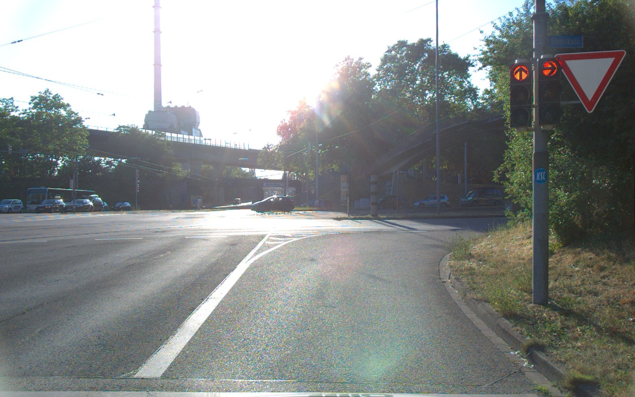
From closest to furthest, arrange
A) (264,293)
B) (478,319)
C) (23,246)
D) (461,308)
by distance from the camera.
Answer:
(478,319) < (461,308) < (264,293) < (23,246)

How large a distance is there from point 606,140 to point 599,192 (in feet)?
3.35

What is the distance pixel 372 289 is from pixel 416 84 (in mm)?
67035

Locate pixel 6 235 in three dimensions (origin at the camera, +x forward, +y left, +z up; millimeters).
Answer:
(20462, 12104, -1467)

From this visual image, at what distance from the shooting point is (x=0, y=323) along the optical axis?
6.29 meters

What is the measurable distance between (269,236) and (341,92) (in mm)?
61311

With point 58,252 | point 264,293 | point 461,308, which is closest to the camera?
point 461,308

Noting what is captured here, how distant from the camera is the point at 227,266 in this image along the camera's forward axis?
1136 cm

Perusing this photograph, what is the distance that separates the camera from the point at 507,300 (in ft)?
21.3

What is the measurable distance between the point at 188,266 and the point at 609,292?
8.02 m

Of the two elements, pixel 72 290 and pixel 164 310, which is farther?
pixel 72 290

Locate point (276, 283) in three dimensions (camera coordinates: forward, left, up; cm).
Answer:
(916, 79, -145)

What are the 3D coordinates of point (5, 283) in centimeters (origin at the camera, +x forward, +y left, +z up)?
(919, 545, -145)

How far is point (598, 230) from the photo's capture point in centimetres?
1076

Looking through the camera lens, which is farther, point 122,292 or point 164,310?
point 122,292

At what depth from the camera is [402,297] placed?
809 centimetres

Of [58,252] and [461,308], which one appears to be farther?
[58,252]

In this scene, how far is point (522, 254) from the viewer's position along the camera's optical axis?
35.9 feet

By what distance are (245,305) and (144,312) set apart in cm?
132

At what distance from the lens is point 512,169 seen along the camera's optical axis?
13.1 metres

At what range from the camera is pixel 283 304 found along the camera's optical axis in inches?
294

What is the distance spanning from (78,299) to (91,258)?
5330 millimetres

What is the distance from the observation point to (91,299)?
7.83m
